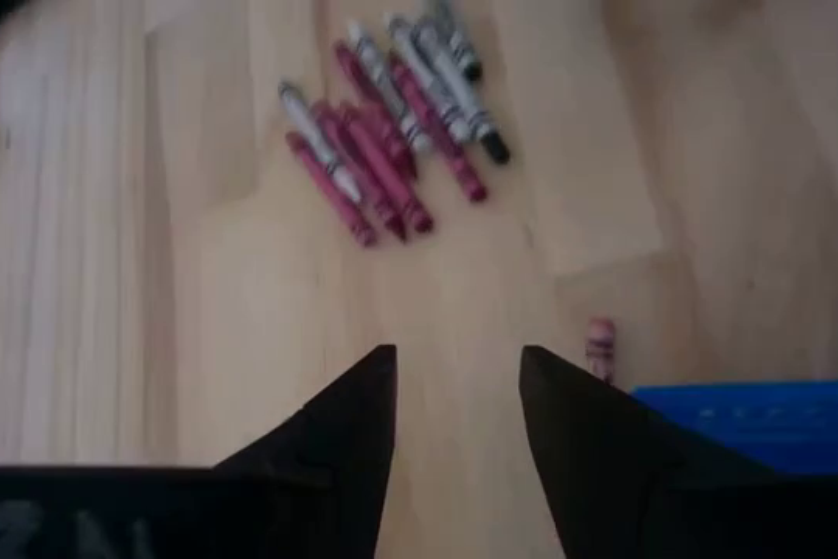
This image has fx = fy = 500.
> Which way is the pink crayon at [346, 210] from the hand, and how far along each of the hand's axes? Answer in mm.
left 44, up 8, forward 133
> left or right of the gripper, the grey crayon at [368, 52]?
left
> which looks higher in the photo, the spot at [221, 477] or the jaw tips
the jaw tips
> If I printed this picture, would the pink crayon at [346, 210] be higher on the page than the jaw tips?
yes
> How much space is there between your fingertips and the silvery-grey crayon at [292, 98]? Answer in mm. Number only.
204
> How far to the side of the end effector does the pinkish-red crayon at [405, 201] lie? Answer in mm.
left 16
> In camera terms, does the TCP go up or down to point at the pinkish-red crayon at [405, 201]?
up
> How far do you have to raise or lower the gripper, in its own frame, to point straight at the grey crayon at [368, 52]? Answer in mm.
up 78
